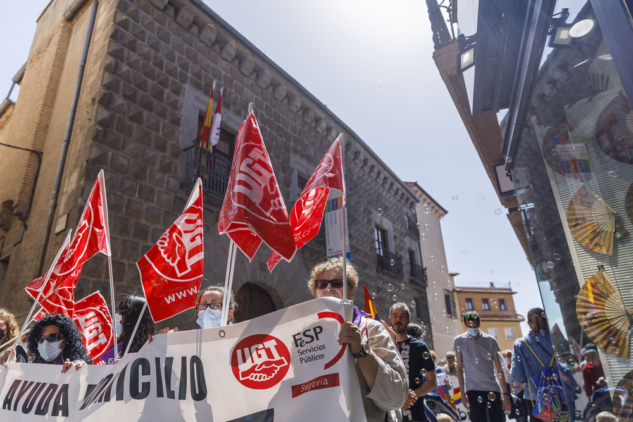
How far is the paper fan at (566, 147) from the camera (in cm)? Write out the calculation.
Edges: (568, 121), (568, 177)
Real span ≈ 31.4 cm
Apparent span = 177 − 121 = 56 px
Focal length ≈ 400 px
Distance = focal length × real span ÷ apparent span = 400 × 31.4 ÷ 56 = 224.3 cm
